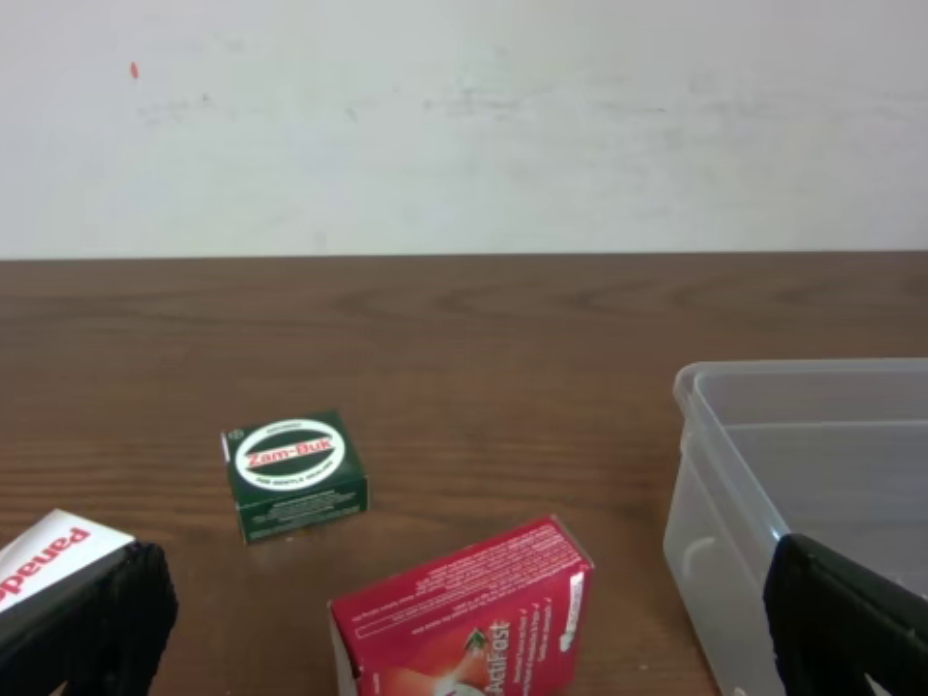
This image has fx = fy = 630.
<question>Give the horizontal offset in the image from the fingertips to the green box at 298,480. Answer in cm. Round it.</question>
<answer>Left by 8 centimetres</answer>
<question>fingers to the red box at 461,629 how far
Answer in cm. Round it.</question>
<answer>Around 11 centimetres</answer>
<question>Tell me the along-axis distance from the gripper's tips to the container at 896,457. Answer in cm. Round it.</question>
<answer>Around 18 centimetres</answer>
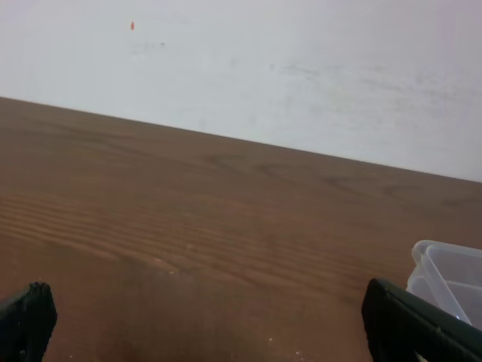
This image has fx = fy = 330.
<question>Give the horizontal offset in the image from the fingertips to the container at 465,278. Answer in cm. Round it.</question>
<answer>Right by 21 centimetres</answer>
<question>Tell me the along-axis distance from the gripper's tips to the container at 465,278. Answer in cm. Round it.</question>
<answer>Around 13 centimetres</answer>
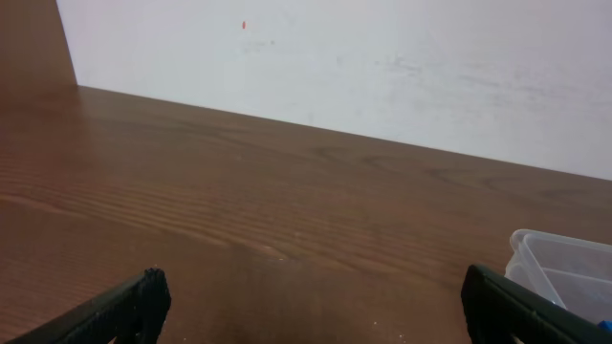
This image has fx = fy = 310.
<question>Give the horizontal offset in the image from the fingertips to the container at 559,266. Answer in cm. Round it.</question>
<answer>Right by 21 centimetres</answer>
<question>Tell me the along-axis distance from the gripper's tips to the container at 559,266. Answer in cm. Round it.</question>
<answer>Around 13 centimetres</answer>
